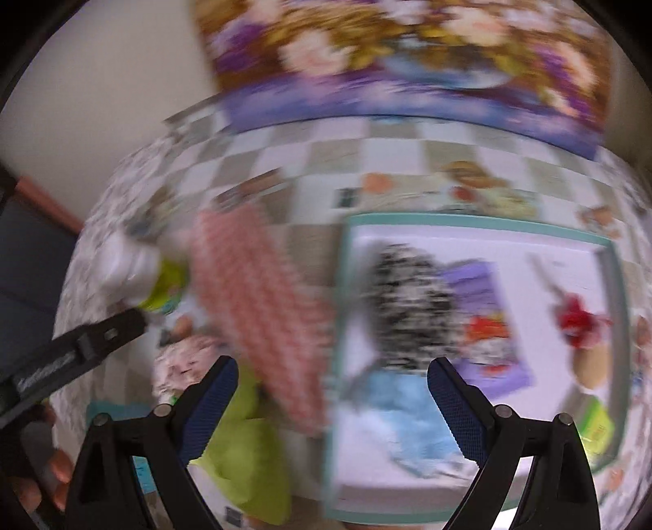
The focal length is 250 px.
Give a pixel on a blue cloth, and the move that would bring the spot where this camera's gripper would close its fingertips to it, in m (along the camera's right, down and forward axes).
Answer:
[412, 424], offset (0.053, 0.055, 0.013)

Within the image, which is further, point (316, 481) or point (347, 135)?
point (347, 135)

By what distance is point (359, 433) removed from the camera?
0.163m

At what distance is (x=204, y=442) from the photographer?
6.9cm

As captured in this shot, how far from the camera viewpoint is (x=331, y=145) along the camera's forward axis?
0.863 ft

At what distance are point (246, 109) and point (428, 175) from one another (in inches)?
10.65

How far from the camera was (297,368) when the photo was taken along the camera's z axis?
0.597ft

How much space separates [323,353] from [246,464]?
10.6cm

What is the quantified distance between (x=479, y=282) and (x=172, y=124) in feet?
1.840

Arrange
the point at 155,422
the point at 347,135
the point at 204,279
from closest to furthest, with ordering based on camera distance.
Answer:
the point at 155,422
the point at 204,279
the point at 347,135

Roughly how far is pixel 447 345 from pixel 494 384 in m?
0.047

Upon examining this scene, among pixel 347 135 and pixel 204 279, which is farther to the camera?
pixel 347 135

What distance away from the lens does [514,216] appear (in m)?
0.190

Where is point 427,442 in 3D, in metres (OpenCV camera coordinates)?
(0.066, 0.106, 0.137)

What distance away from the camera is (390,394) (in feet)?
0.499

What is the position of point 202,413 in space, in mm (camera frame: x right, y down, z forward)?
(-45, 44, 71)

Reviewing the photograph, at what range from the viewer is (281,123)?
0.299m

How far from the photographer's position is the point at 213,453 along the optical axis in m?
0.143
